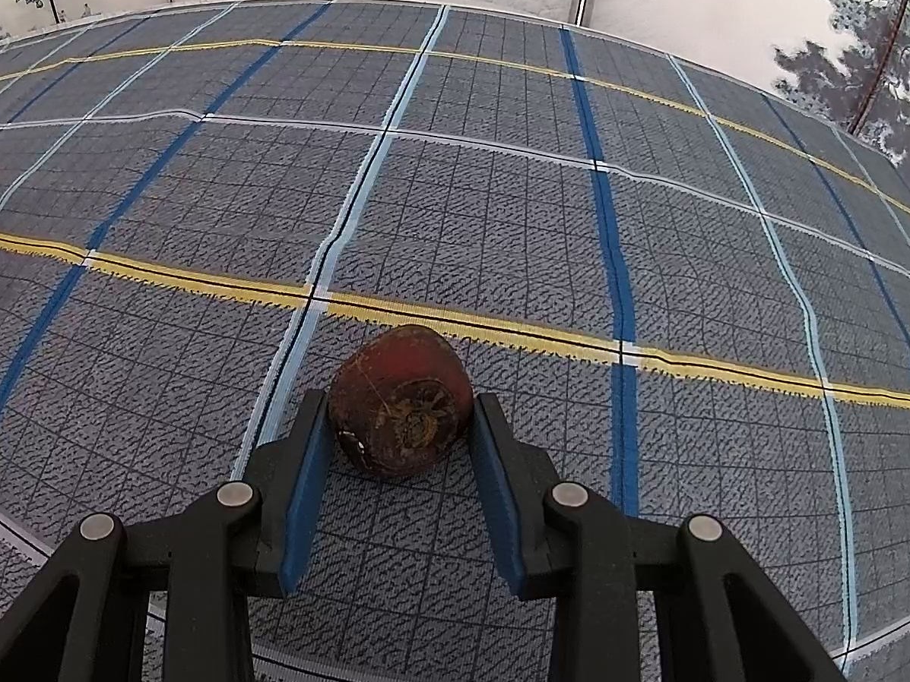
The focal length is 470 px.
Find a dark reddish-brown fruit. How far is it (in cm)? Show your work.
Position in the image: (402, 394)
Endpoints: (338, 440), (462, 366)
Size in pixels = √((462 - 338)² + (440 - 366)²) = 144 px
Physical size ≈ 3.4 cm
Depth = focal length × physical size / size in pixels = 470 × 3.4 / 144 = 11.1 cm
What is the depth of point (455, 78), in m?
0.260
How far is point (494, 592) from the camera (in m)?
0.096
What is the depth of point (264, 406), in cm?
12.8
